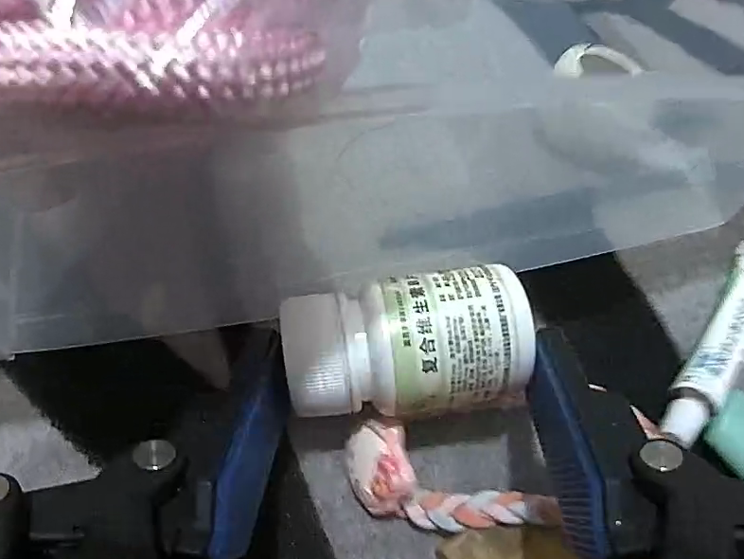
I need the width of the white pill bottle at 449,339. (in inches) 1.2
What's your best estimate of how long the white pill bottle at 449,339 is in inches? 2.0
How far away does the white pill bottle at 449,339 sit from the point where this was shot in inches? 4.4
